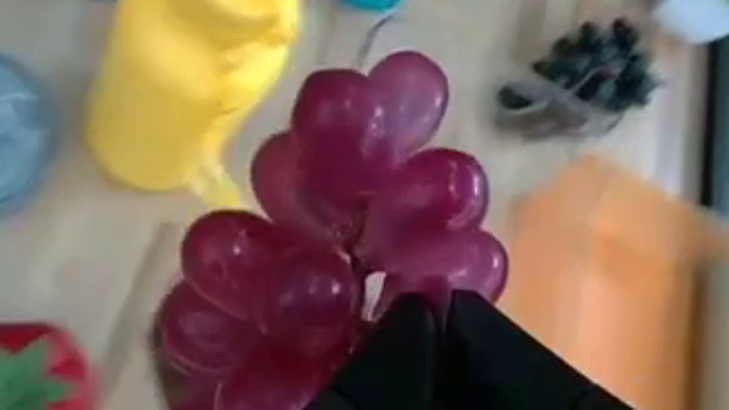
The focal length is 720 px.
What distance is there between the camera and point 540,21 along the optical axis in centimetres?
58.9

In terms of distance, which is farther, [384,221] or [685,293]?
[685,293]

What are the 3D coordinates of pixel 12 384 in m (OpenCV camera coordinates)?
(-0.142, 0.073, 0.295)

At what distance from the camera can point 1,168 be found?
347 millimetres

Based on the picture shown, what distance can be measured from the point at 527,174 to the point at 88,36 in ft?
1.017

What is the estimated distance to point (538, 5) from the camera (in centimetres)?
59.3

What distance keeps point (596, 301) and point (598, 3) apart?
270 millimetres

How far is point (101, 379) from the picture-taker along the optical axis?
1.203 feet

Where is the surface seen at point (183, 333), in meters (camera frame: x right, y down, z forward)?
(-0.031, 0.022, 0.125)

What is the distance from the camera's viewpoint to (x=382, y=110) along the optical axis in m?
0.127

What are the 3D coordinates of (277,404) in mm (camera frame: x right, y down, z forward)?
(-13, 31, 113)

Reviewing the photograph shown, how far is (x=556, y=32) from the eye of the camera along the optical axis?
0.594 metres

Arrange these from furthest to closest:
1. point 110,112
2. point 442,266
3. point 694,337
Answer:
point 694,337, point 110,112, point 442,266

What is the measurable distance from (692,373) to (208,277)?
1.683 feet

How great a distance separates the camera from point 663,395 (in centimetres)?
52.8

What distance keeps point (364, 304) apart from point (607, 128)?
0.517m

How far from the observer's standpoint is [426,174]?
0.124 meters

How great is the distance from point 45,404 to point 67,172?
13.5 cm

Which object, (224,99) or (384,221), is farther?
(224,99)

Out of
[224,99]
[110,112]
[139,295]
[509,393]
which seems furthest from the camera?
[139,295]

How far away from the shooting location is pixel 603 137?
58.3 centimetres

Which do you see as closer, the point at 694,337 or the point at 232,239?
the point at 232,239

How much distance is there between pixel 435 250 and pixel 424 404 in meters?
0.052
